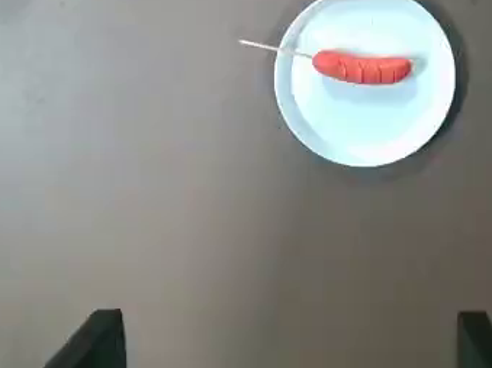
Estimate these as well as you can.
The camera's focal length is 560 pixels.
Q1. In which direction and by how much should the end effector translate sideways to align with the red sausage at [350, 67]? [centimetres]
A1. right by 3.2 centimeters

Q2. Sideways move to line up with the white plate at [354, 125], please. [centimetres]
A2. right by 3.8 centimeters

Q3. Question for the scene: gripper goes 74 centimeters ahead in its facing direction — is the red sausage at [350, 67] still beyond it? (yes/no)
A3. no

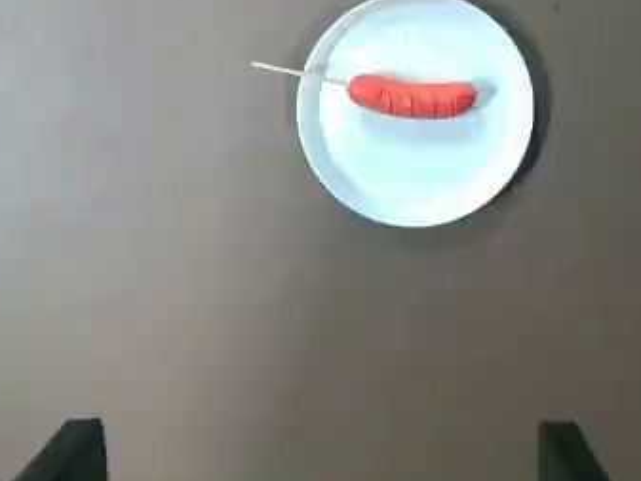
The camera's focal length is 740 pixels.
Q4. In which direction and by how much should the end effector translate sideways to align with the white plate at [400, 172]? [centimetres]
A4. right by 3.3 centimeters

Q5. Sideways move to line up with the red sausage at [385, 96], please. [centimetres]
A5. right by 2.0 centimeters

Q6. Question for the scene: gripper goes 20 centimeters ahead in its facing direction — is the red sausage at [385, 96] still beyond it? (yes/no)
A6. yes

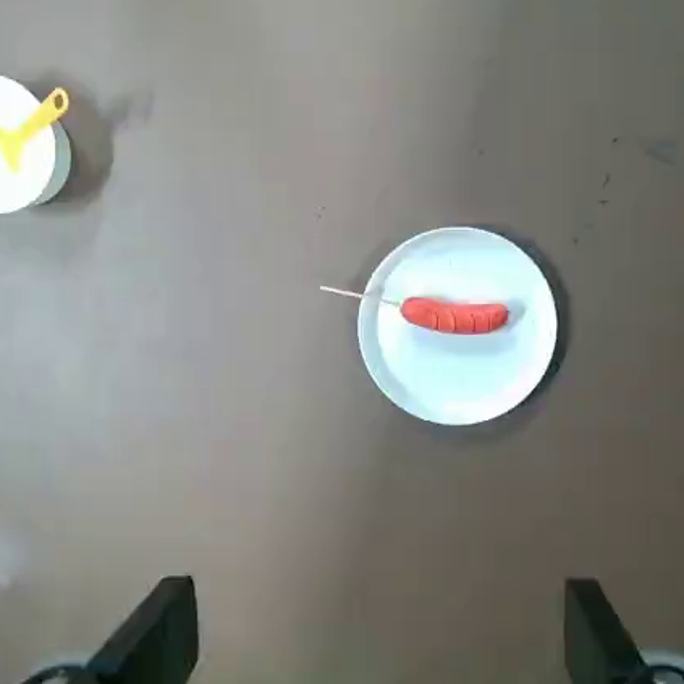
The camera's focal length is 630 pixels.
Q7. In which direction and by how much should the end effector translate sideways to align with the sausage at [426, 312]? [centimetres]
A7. right by 1.3 centimeters

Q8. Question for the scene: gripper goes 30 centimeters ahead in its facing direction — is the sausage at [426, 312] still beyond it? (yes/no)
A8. yes

